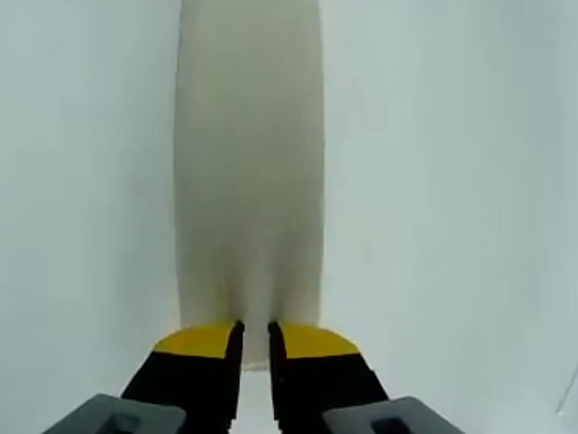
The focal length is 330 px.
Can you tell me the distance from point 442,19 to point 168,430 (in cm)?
21.3

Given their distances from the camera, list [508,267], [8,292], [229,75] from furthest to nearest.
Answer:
[508,267], [8,292], [229,75]

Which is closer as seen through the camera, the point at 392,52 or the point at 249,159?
the point at 249,159

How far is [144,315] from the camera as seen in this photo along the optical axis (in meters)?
0.150

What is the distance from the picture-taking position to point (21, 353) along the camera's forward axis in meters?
0.143

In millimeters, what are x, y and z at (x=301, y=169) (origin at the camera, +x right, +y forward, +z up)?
(5, 124, 18)

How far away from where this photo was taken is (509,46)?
15.9 centimetres

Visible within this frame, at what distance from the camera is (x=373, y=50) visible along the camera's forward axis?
0.484ft

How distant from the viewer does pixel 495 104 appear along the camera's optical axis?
0.529 ft

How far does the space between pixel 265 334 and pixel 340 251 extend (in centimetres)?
5.5

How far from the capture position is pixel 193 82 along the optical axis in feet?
0.376

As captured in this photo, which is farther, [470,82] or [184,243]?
[470,82]

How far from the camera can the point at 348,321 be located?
164 mm

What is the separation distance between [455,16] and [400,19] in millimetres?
41

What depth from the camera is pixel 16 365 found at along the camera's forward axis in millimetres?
144

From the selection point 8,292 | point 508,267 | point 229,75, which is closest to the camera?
point 229,75

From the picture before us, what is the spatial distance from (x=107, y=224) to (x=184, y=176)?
0.181 feet

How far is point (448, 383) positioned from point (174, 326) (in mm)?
175

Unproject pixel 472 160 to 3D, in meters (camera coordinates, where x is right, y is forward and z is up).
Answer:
(0.103, 0.163, 0.028)

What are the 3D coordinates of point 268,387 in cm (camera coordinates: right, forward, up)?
(-0.9, 16.4, -9.4)

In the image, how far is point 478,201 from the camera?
16.7cm

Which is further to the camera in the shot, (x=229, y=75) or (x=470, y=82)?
(x=470, y=82)

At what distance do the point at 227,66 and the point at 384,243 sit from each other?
11.0 centimetres
